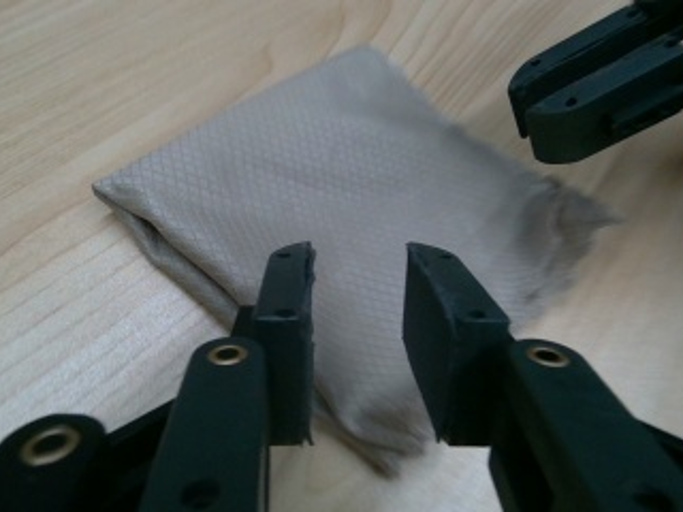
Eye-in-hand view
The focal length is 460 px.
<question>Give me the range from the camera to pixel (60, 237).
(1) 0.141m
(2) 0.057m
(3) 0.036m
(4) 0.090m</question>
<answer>1</answer>
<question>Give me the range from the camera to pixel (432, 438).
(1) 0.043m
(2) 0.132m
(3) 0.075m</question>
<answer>2</answer>
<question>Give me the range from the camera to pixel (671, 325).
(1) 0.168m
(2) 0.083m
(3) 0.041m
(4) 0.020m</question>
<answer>1</answer>
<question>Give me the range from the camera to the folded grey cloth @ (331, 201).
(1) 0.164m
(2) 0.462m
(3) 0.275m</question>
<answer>1</answer>
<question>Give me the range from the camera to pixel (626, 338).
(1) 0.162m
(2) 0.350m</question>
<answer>1</answer>
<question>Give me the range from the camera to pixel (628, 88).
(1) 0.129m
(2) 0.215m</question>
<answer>1</answer>
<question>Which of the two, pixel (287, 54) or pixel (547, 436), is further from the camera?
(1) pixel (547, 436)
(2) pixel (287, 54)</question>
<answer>2</answer>
